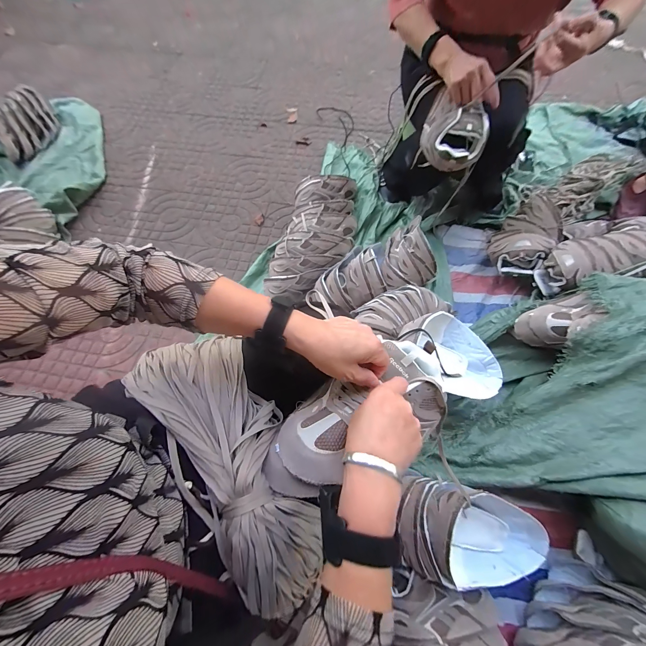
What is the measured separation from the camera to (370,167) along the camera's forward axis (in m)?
1.178

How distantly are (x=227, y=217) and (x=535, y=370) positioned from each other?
1171 mm

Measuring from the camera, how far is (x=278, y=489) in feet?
1.107

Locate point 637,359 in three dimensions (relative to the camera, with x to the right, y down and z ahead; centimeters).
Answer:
(63.9, 7.4, 57.7)

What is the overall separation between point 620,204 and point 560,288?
22.40 inches

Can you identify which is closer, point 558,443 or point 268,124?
point 558,443

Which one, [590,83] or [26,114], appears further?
[590,83]

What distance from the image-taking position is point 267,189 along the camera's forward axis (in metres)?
1.187

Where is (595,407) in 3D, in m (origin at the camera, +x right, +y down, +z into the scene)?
(0.590, 0.184, 0.615)

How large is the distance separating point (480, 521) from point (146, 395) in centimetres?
68.8

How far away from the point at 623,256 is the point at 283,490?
0.980 metres

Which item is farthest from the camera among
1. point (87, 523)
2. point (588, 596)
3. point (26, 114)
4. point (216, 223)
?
point (26, 114)

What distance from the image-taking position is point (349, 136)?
130.0cm

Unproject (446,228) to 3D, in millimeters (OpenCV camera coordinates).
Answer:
(463, -355, 1061)

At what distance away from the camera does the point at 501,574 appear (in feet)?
1.852

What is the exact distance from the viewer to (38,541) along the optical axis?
0.543ft

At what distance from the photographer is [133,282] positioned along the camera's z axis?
272 millimetres

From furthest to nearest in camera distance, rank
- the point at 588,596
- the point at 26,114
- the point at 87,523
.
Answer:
1. the point at 26,114
2. the point at 588,596
3. the point at 87,523

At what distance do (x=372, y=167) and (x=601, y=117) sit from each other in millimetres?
1076

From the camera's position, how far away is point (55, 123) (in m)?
1.328

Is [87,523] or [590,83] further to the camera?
[590,83]

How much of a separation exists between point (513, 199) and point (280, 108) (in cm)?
113.6

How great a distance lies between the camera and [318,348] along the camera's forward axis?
1.004 ft
